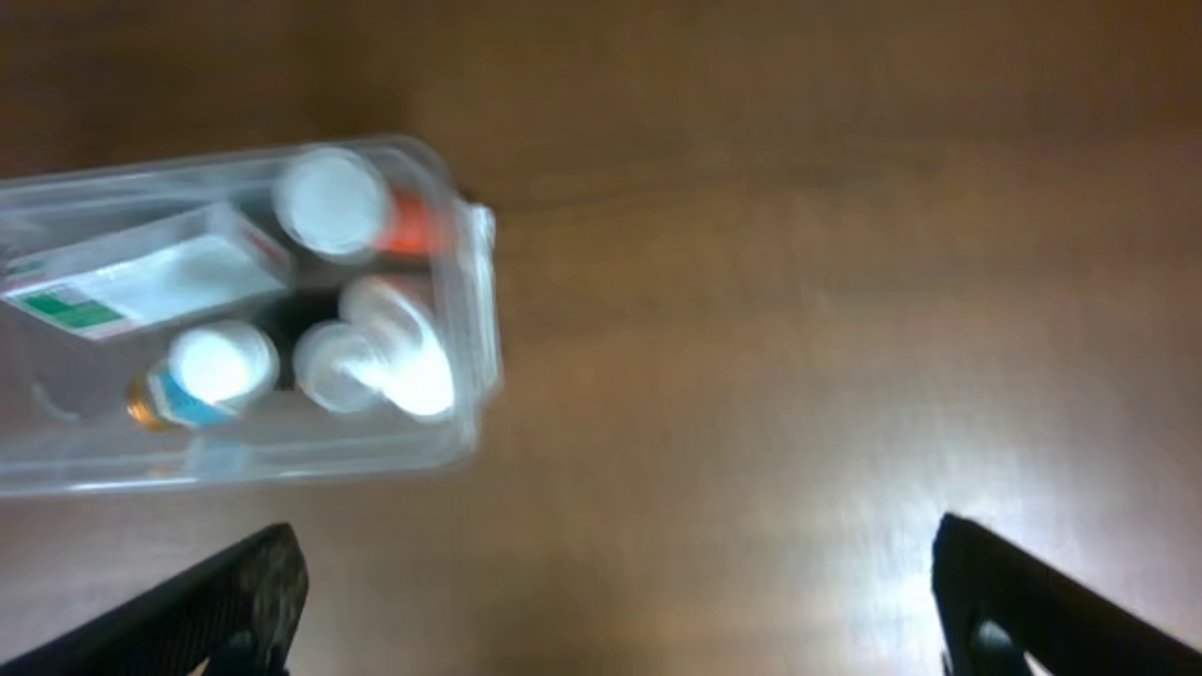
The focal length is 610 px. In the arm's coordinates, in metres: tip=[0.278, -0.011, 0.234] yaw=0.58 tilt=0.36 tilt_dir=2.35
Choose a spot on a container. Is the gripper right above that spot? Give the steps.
Container: at (77, 449)
Spot straight below the gripper: (629, 363)
Offset right in the image ≈ -0.339 m
Offset up in the image ≈ -0.060 m
Image right, in the arm's axes = (cos(yaw), sin(yaw)) = (cos(0.58), sin(0.58)) = (0.836, 0.548)
Image up, in the arm's axes = (-sin(yaw), cos(yaw)) = (-0.548, 0.836)
Move = offset right · image right + offset up · image up = -0.339 · (0.836, 0.548) + (-0.060) · (-0.548, 0.836) = (-0.251, -0.236) m
Target = tip + move = (0.278, -0.011) + (-0.251, -0.236) = (0.027, -0.247) m
Length of the move = √((-0.251)² + (-0.236)²) = 0.345 m
Lined up (within 0.02 m)? 0.345 ≥ 0.02, so no
